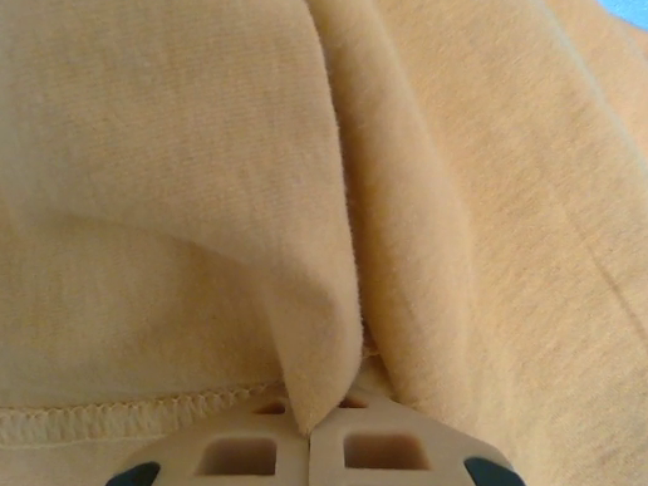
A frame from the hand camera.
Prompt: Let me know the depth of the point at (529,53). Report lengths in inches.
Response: ~4.3 inches

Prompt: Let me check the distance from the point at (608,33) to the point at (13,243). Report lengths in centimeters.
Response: ~16.7 centimeters

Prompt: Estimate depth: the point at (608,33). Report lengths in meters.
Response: ~0.148 meters

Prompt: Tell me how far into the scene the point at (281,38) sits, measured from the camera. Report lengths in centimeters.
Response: ~7.0 centimeters

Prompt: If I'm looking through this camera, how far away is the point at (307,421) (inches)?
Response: ~2.9 inches

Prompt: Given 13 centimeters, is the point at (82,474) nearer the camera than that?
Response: yep

